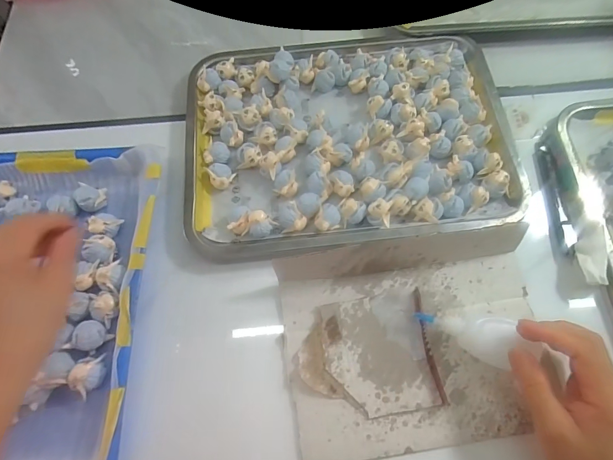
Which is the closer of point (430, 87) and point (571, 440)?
point (571, 440)

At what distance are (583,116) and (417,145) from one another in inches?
8.25

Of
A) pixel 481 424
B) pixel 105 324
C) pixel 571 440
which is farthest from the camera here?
pixel 105 324

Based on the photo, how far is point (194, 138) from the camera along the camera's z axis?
40.7 centimetres

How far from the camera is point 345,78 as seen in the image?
0.43 metres

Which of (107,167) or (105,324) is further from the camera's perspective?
(107,167)

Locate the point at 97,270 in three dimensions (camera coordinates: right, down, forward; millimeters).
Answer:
(-195, 38, 348)

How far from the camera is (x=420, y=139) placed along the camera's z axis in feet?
1.25

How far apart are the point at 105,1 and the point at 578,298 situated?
692 mm

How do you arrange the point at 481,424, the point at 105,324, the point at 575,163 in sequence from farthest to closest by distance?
the point at 575,163 → the point at 105,324 → the point at 481,424

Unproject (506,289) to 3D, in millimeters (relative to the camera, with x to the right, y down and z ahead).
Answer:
(194, 57, 339)

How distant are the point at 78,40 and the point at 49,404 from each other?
451mm

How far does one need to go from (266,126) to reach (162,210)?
5.73 inches

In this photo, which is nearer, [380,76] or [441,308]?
[441,308]

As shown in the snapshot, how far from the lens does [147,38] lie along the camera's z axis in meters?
0.49

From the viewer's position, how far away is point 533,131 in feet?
1.30

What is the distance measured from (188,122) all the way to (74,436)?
320 millimetres

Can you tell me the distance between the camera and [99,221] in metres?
0.37

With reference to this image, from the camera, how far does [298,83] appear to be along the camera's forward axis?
429 millimetres

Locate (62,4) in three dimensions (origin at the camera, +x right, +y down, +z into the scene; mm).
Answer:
(-344, -318, 527)

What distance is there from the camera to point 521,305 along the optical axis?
1.093ft

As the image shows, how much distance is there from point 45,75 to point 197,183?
0.28m

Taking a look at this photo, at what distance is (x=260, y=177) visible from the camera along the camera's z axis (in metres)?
0.40
